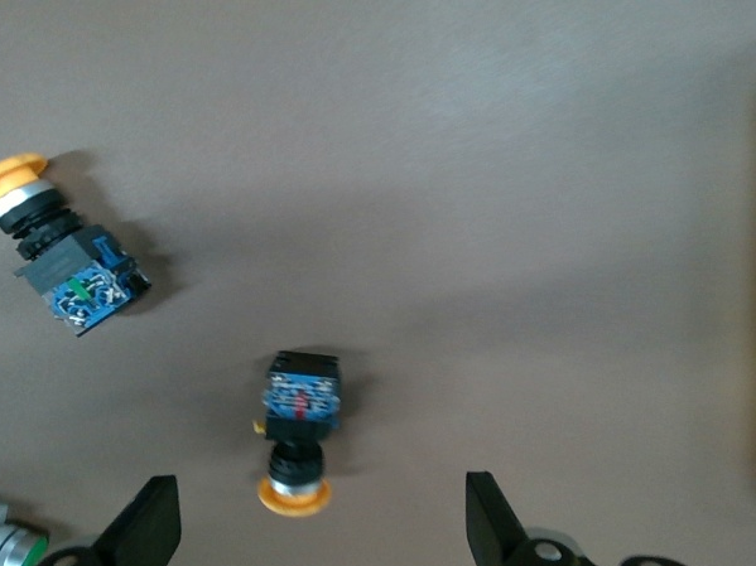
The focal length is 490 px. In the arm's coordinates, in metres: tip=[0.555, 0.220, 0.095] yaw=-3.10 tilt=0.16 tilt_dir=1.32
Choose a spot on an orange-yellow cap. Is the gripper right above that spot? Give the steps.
Orange-yellow cap: pixel (17, 170)
Where the gripper would land: (338, 385)
Gap right in the picture: about -0.138 m
Gap up in the picture: about 0.103 m
Picture right, in the arm's axes = (cos(yaw), sin(yaw)) = (cos(-3.10), sin(-3.10)) = (-0.999, -0.042)
Picture up, in the arm's axes = (-sin(yaw), cos(yaw)) = (0.042, -0.999)
Move = gap right * picture right + gap up * picture up = -0.138 * (-0.999, -0.042) + 0.103 * (0.042, -0.999) = (0.142, -0.097) m
New position = tip + move = (0.555, 0.220) + (0.142, -0.097) = (0.697, 0.123) m
Distance to move = sqrt(0.142^2 + (-0.097)^2) = 0.172 m
Lined up (within 0.02 m)? 0.172 >= 0.02, so no
